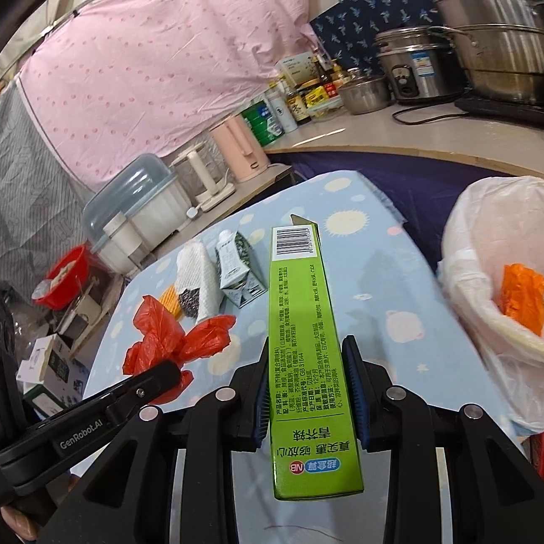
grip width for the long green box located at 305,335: 2.8 centimetres
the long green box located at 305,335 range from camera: 10.4 centimetres
